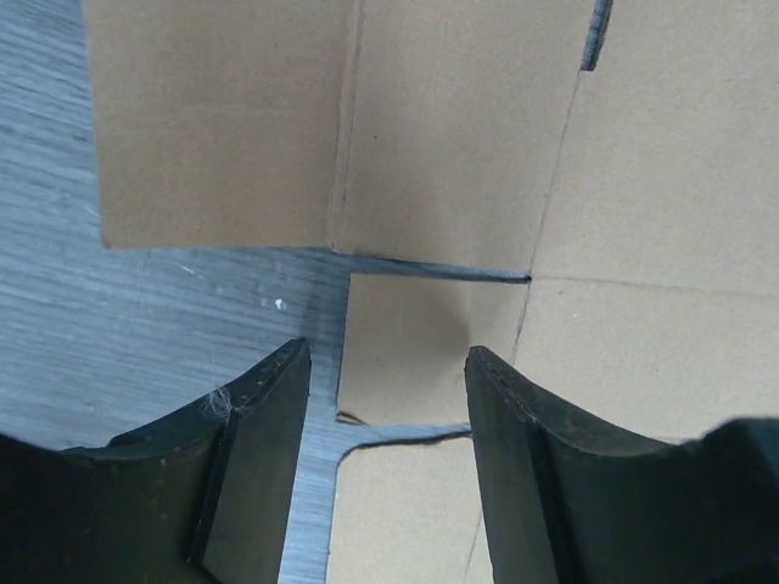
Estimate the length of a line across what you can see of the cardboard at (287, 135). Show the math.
Physical span ~ 12.7 cm
Edge pixels: (95, 135), (560, 135)
Apparent span = 560 - 95 = 465 px
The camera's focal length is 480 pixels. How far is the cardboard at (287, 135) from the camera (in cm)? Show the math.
Depth = focal length * physical span / apparent span = 480 * 12.7 / 465 = 13.1 cm
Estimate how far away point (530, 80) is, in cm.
13.0
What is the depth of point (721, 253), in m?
0.156
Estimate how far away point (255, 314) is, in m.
0.147
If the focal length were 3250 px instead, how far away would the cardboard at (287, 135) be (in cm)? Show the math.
Depth = focal length * physical span / apparent span = 3250 * 12.7 / 465 = 88.8 cm
